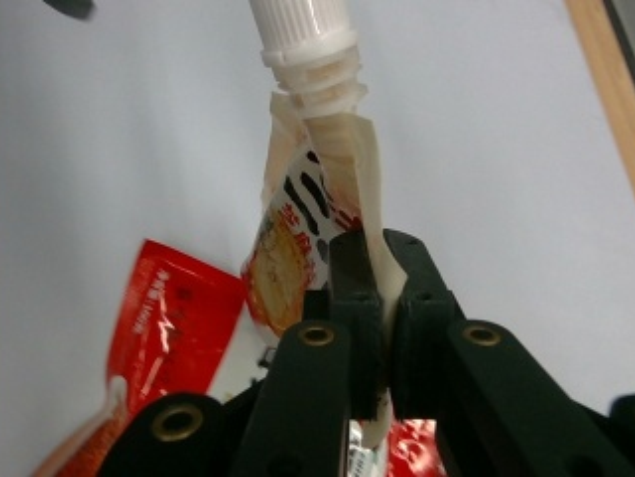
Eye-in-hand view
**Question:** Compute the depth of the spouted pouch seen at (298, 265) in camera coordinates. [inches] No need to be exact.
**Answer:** 6

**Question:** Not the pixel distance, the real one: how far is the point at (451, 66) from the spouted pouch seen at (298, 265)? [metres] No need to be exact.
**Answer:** 0.30

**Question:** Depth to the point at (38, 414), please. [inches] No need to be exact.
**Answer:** 9

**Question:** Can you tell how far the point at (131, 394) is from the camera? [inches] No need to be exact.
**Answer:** 9

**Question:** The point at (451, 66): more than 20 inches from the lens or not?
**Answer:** No

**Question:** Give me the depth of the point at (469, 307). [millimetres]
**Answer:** 308

